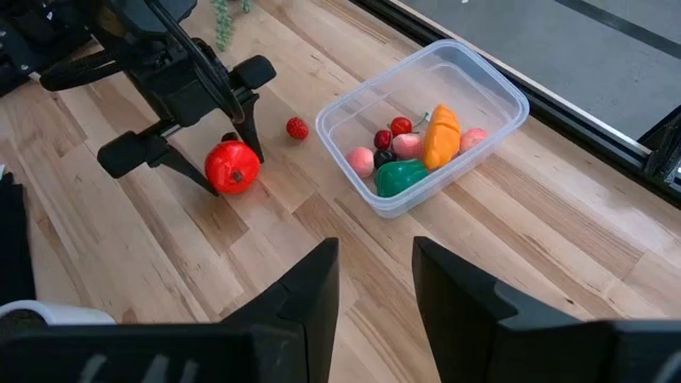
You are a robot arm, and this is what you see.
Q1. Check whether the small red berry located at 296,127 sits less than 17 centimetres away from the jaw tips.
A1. No.

